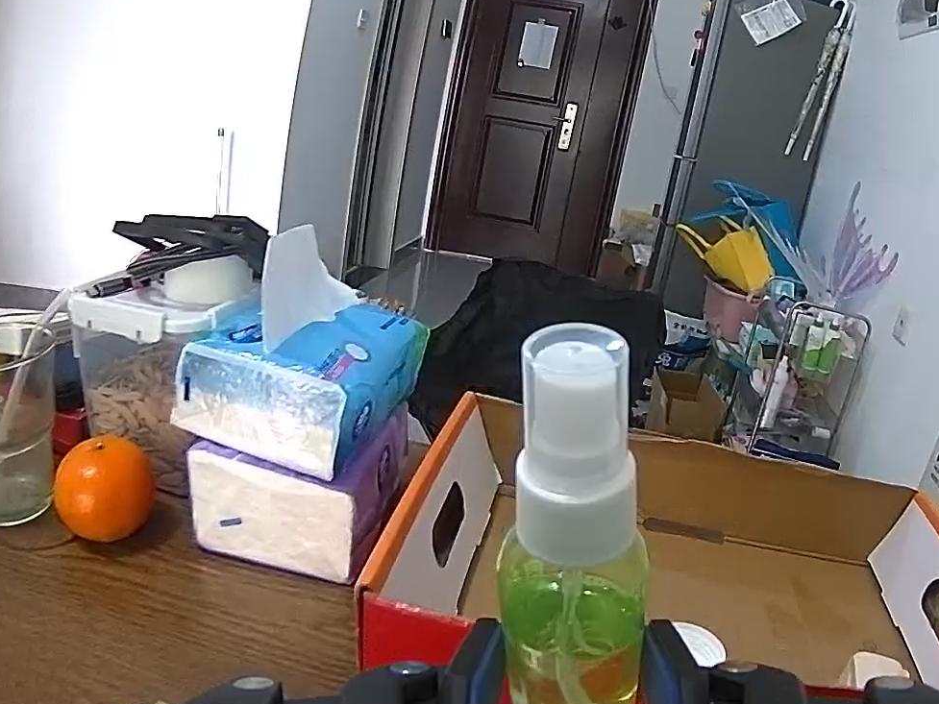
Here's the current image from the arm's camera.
Out of the green bottle at x=571, y=558 and the white cap at x=577, y=475, which is the smaller object in actual size?
white cap
If the robot picked up the green bottle at x=571, y=558, would it need to carry it left or right to reach the red cardboard box at x=806, y=567?
right
What horizontal direction, left or right, takes the white cap at x=577, y=475 to the red cardboard box at x=806, y=567 in this picture?
right
Is the red cardboard box at x=806, y=567 a place that the green bottle at x=571, y=558 reaches by moving closer to the camera or farther from the camera?
farther
With respect to the red cardboard box at x=806, y=567, where is the white cap at x=577, y=475 in depth from the camera: closer or farther?
closer
